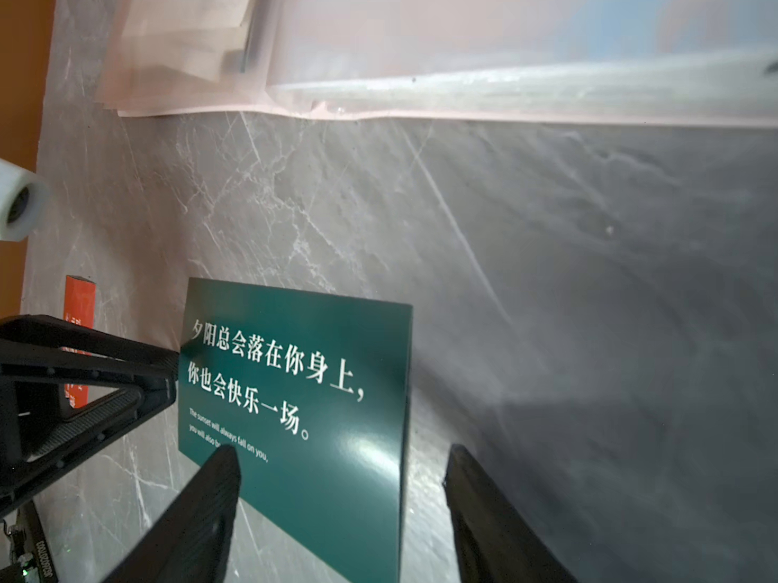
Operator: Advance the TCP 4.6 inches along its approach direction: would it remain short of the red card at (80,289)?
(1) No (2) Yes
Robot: (2) Yes
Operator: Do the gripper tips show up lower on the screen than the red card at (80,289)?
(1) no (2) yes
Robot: (2) yes
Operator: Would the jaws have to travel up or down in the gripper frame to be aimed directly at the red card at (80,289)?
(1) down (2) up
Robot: (1) down
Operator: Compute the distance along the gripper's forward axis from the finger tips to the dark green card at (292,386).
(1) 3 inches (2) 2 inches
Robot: (2) 2 inches
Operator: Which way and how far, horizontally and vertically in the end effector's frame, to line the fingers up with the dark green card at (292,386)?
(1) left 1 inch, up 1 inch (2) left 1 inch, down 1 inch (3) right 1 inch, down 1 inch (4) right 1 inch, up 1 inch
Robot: (2) left 1 inch, down 1 inch
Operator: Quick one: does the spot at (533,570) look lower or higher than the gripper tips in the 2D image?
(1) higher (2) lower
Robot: (2) lower
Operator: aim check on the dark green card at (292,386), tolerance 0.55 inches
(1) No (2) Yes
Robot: (1) No
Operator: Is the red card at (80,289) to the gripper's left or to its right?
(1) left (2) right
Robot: (1) left
